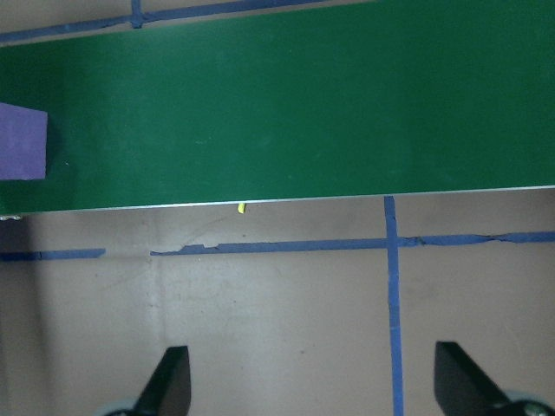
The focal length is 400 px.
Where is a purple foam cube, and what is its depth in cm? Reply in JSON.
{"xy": [22, 125], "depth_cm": 33.6}
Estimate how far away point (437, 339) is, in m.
0.40
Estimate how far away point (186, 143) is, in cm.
34.0
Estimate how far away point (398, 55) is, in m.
0.31
